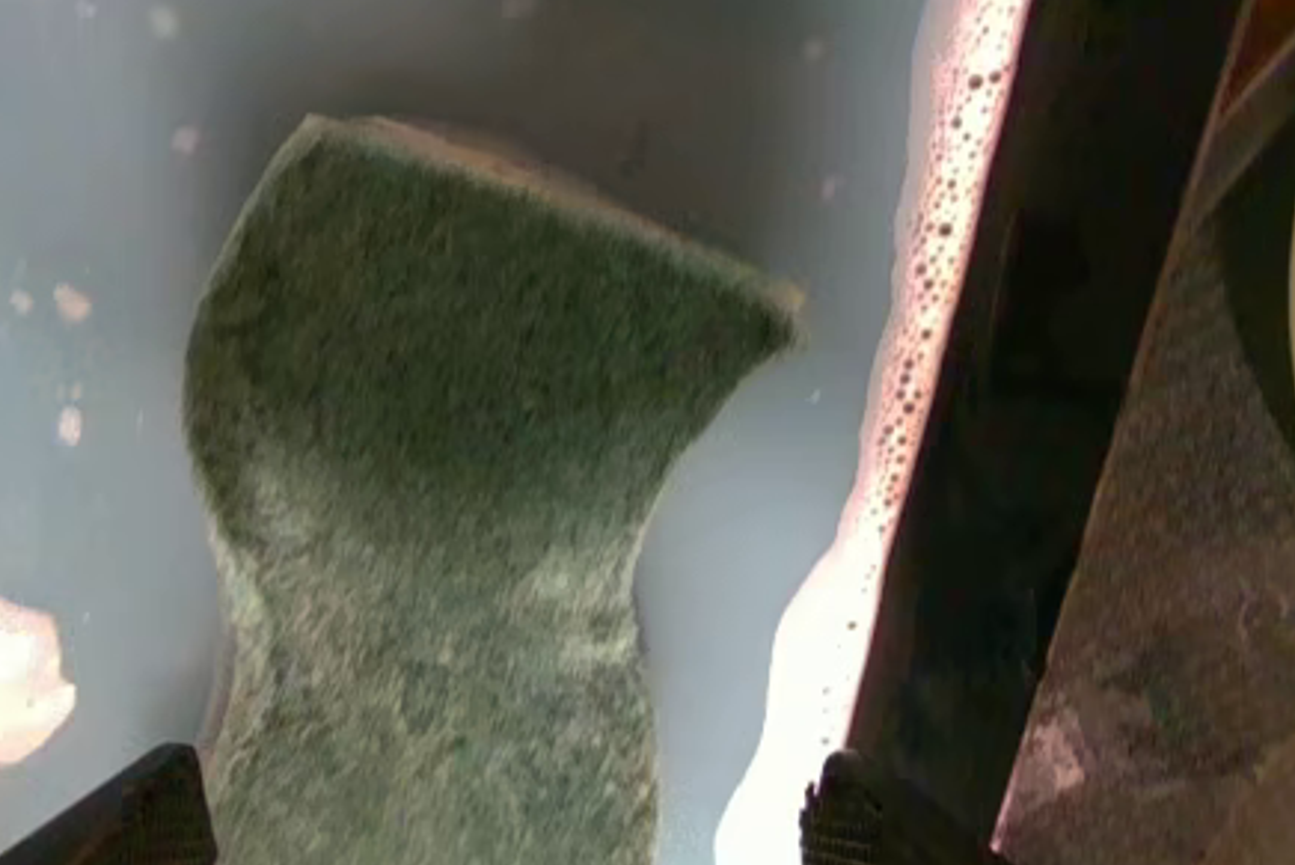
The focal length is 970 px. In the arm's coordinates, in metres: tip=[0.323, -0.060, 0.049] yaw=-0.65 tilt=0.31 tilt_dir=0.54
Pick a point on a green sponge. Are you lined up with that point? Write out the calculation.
Green sponge: at (447, 578)
Spot straight below the gripper: (469, 655)
Error right in the image ~ -0.003 m
Error up in the image ~ 0.011 m
Image right, in the arm's axes = (cos(yaw), sin(yaw)) = (cos(-0.65), sin(-0.65)) = (0.796, -0.605)
Image up, in the arm's axes = (-sin(yaw), cos(yaw)) = (0.605, 0.796)
Move = error right * image right + error up * image up = -0.003 * (0.796, -0.605) + 0.011 * (0.605, 0.796) = (0.004, 0.011) m
Target = tip + move = (0.323, -0.060) + (0.004, 0.011) = (0.327, -0.049) m
Distance to move = sqrt(0.004**2 + 0.011**2) = 0.012 m
Lined up (within 0.02 m)? 0.012 < 0.02, so yes
